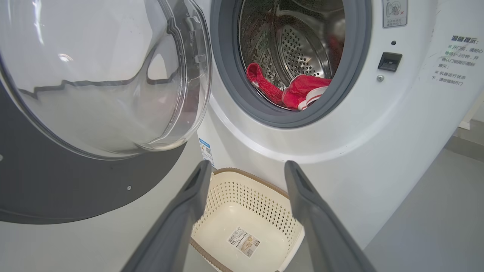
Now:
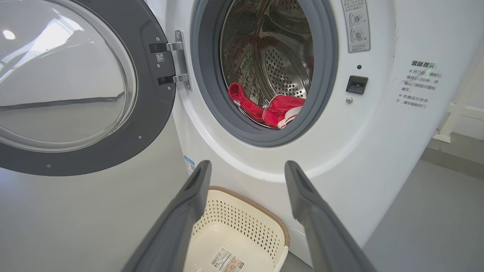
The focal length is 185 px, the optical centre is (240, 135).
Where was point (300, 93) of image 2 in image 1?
[317, 75]
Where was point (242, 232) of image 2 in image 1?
[258, 212]
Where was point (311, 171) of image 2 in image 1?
[334, 152]
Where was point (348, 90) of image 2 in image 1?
[379, 67]
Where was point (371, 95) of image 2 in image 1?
[404, 72]
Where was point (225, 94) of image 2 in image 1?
[243, 75]
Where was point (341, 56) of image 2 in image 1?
[375, 32]
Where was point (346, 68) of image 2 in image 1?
[380, 44]
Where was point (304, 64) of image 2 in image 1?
[323, 44]
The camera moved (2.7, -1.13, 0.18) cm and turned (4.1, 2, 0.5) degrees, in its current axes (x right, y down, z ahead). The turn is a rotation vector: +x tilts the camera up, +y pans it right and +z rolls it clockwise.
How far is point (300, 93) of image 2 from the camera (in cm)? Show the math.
Same point in image 1: (317, 75)
Lens distortion: small
Without the rotation = (317, 75) rotated by (-4.1, -2, -0.5) degrees = (308, 89)
Parallax in x = 308 - 300 = 8 px, too small to triangulate
Estimated depth ≈ 60.8 cm
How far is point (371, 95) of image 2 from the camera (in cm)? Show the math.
Same point in image 1: (404, 72)
Lens distortion: too large to triangulate
Estimated depth ≈ 22.1 cm
